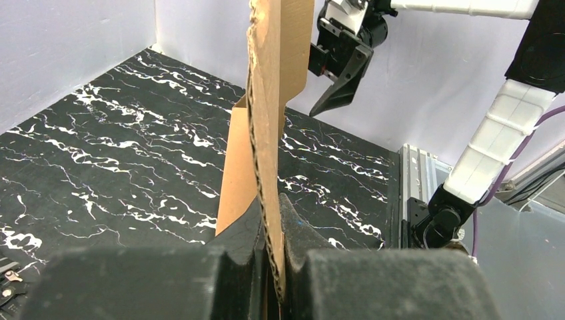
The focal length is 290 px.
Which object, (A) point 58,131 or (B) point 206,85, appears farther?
(B) point 206,85

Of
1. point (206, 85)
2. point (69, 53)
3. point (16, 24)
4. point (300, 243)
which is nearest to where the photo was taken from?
point (300, 243)

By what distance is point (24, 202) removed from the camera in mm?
423

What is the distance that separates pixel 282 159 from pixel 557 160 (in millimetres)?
618

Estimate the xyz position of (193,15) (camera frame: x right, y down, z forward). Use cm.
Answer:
(-20.9, -36.8, 71.5)

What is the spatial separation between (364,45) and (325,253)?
1.390ft

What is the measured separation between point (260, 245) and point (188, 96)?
66.2 centimetres

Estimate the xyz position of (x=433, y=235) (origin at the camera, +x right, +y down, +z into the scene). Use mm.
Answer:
(288, 134, 527)

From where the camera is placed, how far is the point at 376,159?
0.713m

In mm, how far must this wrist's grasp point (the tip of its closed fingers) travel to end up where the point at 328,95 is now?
326

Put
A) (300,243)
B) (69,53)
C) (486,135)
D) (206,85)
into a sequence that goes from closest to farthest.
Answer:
(300,243) → (486,135) → (69,53) → (206,85)

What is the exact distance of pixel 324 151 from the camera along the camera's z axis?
2.226 feet

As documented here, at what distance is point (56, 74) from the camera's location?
0.553 m

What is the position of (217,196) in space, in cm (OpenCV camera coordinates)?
(-10.7, 6.0, 51.9)

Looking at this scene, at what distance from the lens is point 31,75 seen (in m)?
0.507

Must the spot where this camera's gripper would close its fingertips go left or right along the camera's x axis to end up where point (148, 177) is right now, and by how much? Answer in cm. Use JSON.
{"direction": "left", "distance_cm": 22.5}

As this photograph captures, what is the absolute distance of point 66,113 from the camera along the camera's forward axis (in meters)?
0.554

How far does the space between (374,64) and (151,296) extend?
710 millimetres

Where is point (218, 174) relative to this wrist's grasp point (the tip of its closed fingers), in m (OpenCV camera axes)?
(-0.109, 0.004, 0.403)

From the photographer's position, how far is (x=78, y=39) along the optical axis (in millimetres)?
568

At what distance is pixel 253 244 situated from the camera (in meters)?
0.079

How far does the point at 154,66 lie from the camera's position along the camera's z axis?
0.724 m

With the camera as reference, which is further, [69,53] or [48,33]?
[69,53]

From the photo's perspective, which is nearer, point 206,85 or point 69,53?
point 69,53

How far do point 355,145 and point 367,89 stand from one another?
0.138 meters

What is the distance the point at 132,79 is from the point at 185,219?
39.6 cm

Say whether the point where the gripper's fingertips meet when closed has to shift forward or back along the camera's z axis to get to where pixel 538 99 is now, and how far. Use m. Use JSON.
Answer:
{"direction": "forward", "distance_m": 0.203}
